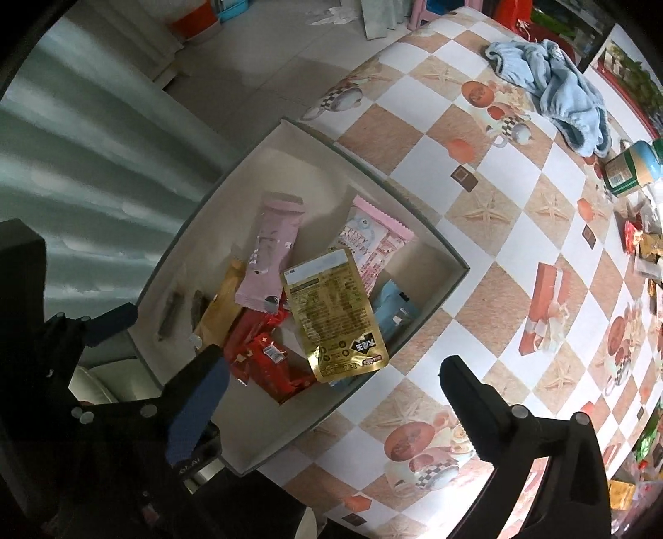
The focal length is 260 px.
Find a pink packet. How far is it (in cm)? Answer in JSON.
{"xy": [259, 292], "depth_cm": 21.0}
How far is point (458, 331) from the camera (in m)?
0.207
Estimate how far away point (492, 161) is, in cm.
20.8
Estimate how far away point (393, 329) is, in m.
0.202
